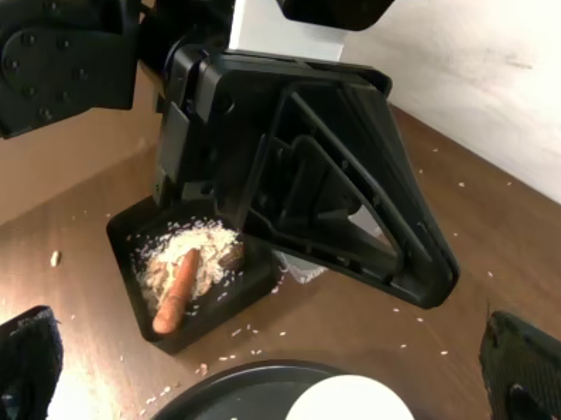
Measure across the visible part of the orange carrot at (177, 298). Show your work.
True size: about 12.6 cm
Endpoints: (160, 336), (198, 253)
Size in pixels = sqrt((198 - 160)^2 + (336 - 253)^2) = 91 px
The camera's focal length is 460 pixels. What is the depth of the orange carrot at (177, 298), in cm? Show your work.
Distance = focal length * true size / size in pixels = 460 * 12.6 / 91 = 63.7 cm
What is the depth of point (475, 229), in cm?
57.0
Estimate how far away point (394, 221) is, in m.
0.141
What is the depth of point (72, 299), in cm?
68.0
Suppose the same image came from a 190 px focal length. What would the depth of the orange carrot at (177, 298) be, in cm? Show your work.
Distance = focal length * true size / size in pixels = 190 * 12.6 / 91 = 26.3 cm
